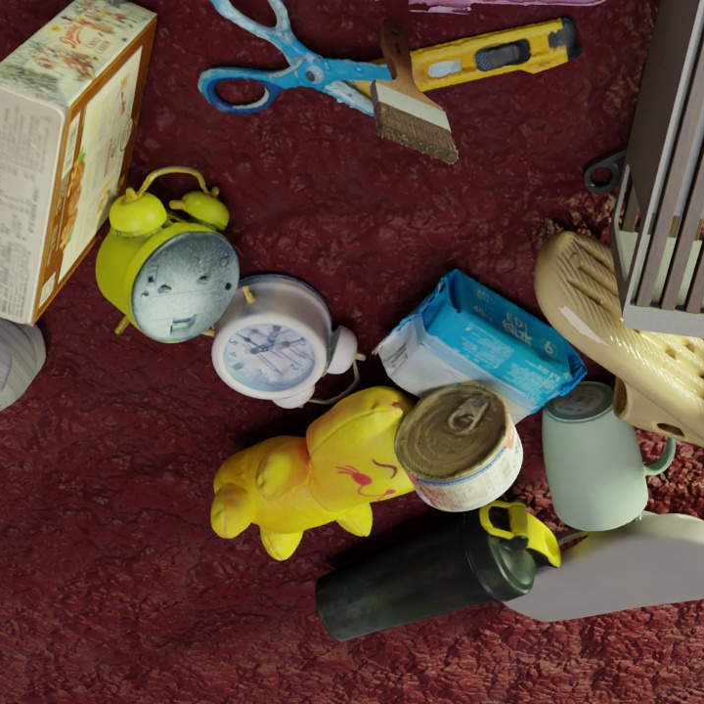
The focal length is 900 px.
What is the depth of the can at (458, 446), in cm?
64.3
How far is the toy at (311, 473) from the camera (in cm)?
73.1
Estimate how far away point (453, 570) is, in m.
0.775
